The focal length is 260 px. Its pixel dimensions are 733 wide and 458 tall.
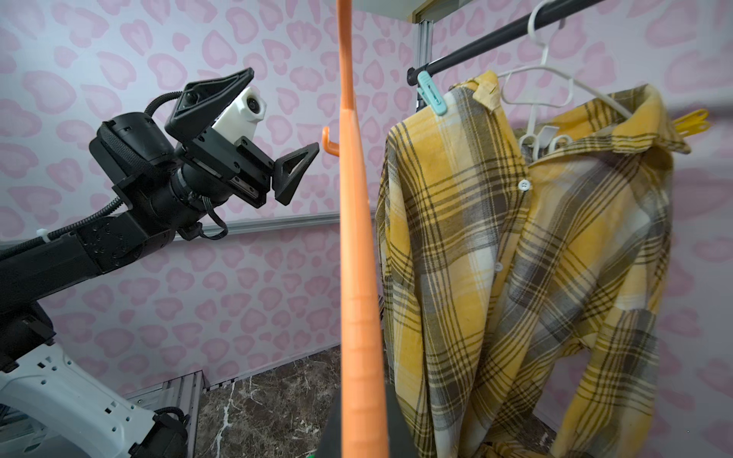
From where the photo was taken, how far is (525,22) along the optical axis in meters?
0.297

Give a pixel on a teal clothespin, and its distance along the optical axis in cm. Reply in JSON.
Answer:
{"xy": [430, 94], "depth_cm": 30.6}

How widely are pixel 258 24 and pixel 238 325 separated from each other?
2.476 feet

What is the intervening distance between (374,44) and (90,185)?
78.5 cm

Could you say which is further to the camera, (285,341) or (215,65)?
(285,341)

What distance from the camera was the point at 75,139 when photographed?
20.72 inches

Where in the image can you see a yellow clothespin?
(692,120)

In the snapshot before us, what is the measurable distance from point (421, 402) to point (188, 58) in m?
0.791

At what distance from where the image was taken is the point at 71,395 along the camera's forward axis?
0.359 meters

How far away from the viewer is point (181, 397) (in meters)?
0.648

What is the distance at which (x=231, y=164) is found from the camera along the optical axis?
270mm

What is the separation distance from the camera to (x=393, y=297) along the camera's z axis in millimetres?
344

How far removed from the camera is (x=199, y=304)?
0.695 meters

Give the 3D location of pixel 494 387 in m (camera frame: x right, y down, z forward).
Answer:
(0.203, 0.227, 0.396)

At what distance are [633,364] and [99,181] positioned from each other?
39.21 inches

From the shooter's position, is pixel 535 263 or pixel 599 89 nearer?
pixel 535 263

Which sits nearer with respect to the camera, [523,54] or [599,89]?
[599,89]

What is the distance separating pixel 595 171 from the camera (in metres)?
0.312

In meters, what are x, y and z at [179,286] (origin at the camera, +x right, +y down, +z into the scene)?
(-0.479, 0.137, 0.666)
